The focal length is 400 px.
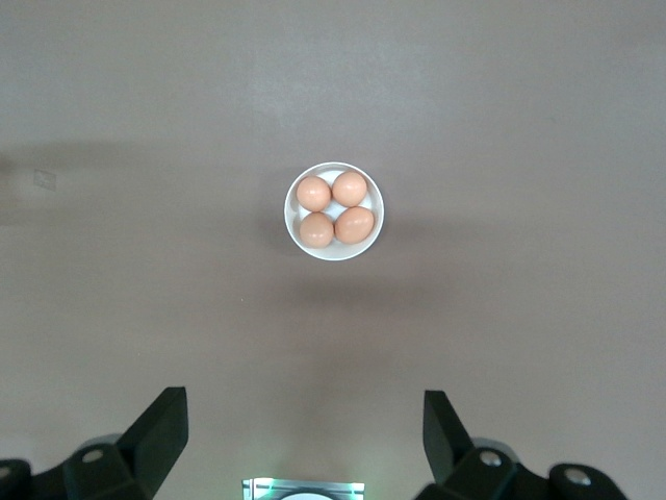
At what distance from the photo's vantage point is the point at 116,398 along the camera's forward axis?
0.61 meters

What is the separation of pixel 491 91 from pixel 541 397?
1.441ft

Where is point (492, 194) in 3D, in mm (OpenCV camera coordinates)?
(203, -74, 518)

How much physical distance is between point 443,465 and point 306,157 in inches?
17.28

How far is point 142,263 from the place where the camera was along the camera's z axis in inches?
21.89

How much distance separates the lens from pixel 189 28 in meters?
0.48

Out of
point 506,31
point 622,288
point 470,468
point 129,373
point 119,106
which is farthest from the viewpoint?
point 129,373

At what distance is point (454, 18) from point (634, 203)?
32.9cm

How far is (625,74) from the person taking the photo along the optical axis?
47.6 centimetres

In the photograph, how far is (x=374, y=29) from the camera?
1.547 feet

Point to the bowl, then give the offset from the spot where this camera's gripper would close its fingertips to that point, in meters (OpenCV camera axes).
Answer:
(335,211), offset (0.011, -0.109, 0.342)

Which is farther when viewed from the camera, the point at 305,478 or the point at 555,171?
the point at 305,478

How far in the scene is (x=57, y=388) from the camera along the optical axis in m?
0.61

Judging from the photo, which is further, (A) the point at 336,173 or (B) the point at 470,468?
(A) the point at 336,173

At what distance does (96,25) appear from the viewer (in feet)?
1.57

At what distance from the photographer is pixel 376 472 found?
2.074 feet

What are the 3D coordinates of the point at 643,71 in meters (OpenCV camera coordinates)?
(0.366, -0.214, 0.474)

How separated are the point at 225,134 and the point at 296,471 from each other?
0.52m
